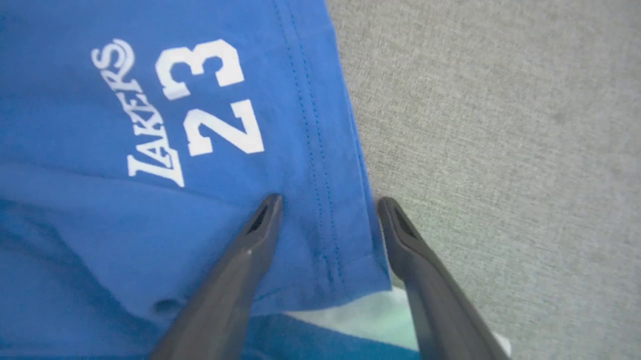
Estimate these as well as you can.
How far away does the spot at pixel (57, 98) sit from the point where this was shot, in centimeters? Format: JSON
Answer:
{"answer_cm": 9.0}
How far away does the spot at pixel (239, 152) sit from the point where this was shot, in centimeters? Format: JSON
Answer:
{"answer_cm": 9.7}
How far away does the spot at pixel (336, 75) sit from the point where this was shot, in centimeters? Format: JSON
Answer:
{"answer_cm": 9.7}
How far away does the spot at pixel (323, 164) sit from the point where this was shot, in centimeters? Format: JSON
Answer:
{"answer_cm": 9.7}
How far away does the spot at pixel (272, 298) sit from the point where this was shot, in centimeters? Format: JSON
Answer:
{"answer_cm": 9.3}
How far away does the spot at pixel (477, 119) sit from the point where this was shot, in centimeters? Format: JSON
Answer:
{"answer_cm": 10.5}
